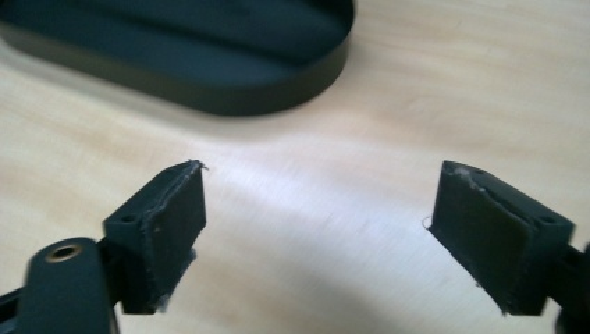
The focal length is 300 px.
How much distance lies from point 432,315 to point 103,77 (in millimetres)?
233

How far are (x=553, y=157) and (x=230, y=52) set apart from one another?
214 millimetres

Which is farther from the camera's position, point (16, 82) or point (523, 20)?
point (523, 20)

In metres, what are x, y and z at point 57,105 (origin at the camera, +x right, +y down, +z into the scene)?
(-0.154, -0.041, 0.195)

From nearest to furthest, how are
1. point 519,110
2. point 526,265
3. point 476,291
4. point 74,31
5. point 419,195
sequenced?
point 526,265, point 476,291, point 419,195, point 519,110, point 74,31

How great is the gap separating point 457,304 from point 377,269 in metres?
0.036

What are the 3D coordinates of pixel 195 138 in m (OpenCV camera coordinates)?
(-0.059, -0.018, 0.180)

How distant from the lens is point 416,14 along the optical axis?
24.5cm

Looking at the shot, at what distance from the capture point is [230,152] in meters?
0.175

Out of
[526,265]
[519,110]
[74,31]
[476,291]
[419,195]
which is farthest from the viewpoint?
[74,31]

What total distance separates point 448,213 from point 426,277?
0.062 metres

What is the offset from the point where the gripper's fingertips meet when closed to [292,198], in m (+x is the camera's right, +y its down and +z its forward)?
(-0.009, 0.008, 0.047)

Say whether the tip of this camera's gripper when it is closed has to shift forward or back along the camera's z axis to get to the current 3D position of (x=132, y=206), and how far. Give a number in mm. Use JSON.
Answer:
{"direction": "back", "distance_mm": 41}

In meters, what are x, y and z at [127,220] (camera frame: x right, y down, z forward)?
(-0.037, 0.012, 0.067)

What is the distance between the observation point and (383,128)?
0.600 ft

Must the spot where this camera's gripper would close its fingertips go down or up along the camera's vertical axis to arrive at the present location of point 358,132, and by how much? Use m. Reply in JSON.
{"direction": "up", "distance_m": 0.029}

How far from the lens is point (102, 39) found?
0.226 metres

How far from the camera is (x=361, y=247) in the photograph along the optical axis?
14.6 cm

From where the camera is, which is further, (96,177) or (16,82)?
(16,82)

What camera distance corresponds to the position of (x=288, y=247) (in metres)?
0.146

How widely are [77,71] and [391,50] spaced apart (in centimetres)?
22.3

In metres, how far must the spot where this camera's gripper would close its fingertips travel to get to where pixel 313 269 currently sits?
0.048

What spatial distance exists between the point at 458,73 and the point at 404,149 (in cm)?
8.2

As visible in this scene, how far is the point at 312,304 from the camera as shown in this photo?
133 millimetres

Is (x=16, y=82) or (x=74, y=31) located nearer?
(x=16, y=82)

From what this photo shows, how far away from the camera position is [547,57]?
217 mm

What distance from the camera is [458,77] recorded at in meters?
0.206
